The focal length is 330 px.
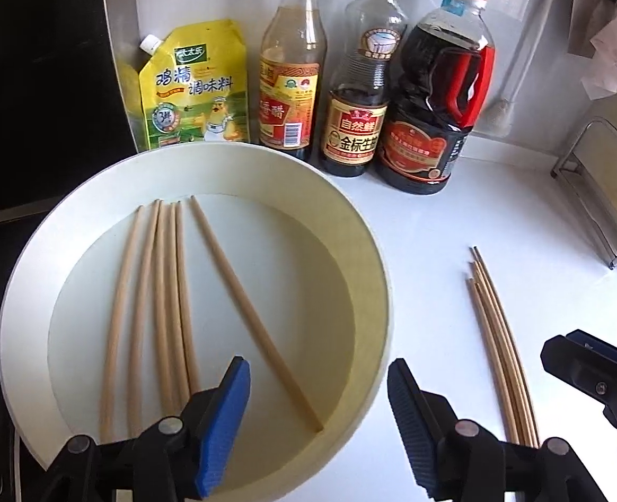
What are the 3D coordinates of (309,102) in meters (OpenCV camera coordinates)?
(0.000, -0.154, 0.311)

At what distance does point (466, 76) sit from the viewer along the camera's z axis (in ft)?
0.876

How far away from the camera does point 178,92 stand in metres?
0.318

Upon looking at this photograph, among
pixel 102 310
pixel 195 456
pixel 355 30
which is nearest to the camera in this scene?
pixel 195 456

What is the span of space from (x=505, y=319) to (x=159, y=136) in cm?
43.4

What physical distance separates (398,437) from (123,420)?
0.204 meters

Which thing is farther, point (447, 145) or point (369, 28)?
point (447, 145)

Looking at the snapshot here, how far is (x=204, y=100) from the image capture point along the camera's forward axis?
333mm

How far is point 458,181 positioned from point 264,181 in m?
0.277

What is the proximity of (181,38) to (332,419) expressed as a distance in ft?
1.294

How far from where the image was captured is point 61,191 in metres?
0.318

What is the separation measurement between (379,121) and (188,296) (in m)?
0.261

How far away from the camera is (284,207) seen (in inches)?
11.82

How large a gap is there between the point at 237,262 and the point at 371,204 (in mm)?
172

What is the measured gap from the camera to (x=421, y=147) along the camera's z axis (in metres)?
0.327

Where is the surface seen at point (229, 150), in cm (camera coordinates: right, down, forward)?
(-7.1, -9.1, 27.8)

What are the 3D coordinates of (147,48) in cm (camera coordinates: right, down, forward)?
(-17.8, -22.8, 27.6)

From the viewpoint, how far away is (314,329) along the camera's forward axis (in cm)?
23.8

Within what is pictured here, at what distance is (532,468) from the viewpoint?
0.175ft

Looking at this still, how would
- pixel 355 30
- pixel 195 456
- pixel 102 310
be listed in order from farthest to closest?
pixel 355 30, pixel 102 310, pixel 195 456

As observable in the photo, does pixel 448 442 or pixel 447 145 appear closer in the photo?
pixel 448 442

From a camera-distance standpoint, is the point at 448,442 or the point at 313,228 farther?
the point at 313,228

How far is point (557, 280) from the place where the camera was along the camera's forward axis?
0.325 m
